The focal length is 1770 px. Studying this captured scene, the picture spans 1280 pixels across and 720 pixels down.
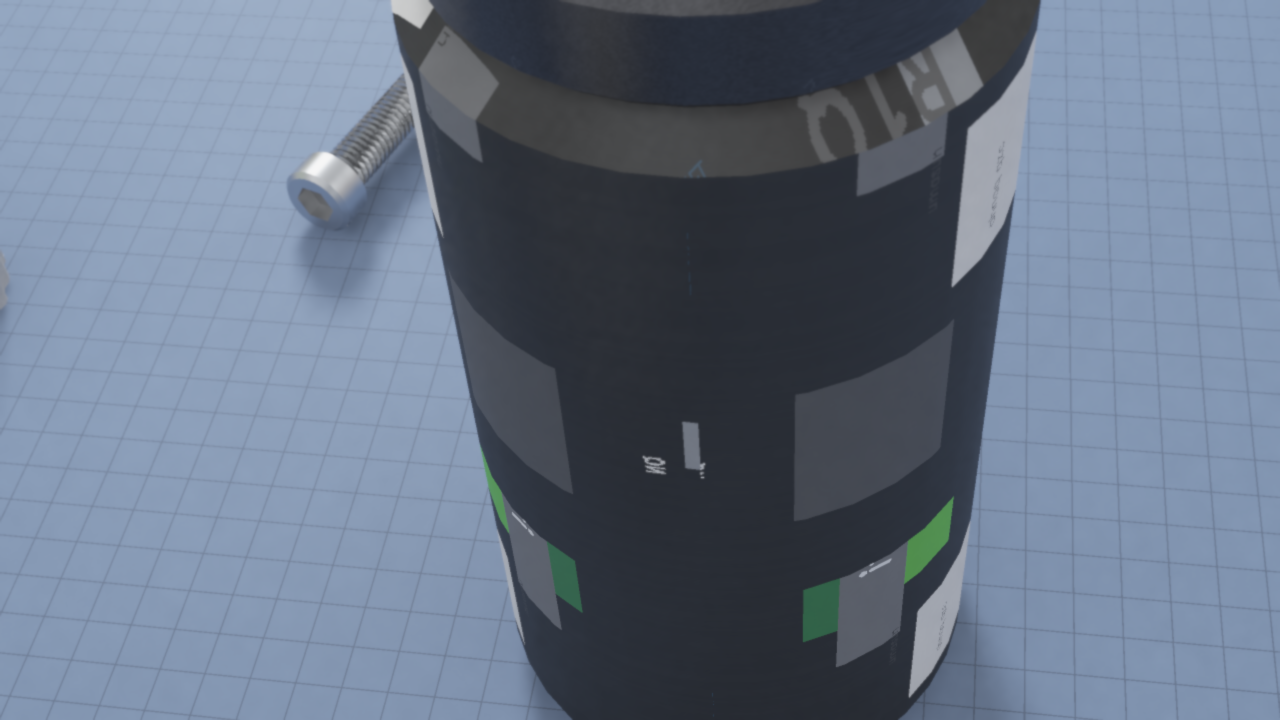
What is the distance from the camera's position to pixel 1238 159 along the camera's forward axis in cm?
36.7

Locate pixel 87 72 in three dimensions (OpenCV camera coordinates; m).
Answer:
(-0.128, -0.067, 0.409)

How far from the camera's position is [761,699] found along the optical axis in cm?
25.6

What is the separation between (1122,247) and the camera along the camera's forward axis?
35.2 cm

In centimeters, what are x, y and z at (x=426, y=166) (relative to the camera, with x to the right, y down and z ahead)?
(-2.6, -2.3, 21.2)

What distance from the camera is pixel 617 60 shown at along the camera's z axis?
6.83 inches

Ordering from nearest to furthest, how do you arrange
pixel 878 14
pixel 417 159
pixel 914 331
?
1. pixel 878 14
2. pixel 914 331
3. pixel 417 159

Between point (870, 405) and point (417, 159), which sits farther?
point (417, 159)

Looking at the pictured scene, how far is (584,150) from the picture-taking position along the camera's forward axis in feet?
0.59

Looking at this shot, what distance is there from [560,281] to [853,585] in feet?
0.23

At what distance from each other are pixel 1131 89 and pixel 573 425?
21.2 centimetres

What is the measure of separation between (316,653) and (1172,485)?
152 millimetres

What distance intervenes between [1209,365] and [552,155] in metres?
0.19

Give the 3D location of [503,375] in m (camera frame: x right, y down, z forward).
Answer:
(-0.017, 0.002, 0.222)

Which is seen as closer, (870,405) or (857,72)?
(857,72)

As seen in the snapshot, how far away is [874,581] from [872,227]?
0.228 feet

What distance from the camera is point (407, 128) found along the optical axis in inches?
14.87

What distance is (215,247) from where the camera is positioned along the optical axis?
1.206ft

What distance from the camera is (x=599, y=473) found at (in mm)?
222

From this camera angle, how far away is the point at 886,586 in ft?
0.80

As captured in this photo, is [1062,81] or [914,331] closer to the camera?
[914,331]

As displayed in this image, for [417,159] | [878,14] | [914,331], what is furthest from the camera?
[417,159]
